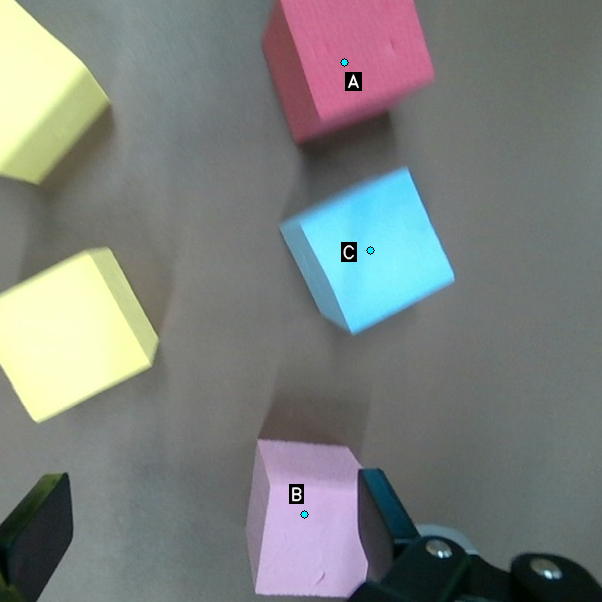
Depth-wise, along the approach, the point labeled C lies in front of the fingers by 0.083 metres.
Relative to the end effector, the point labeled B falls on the right.
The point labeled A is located 0.190 metres from the end effector's fingertips.
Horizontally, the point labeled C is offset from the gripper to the right.
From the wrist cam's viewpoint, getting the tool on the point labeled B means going down.
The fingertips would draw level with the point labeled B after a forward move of 0.079 metres.
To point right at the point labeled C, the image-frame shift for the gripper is up.
